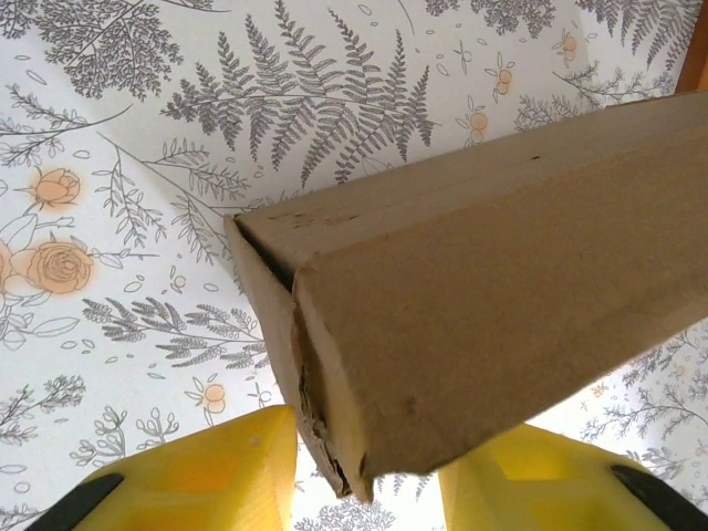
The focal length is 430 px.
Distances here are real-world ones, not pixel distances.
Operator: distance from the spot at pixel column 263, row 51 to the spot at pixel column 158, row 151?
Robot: 7.9 centimetres.
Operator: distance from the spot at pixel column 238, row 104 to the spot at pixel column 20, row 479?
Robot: 22.6 centimetres.
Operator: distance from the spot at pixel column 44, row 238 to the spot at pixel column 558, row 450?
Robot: 24.0 centimetres.
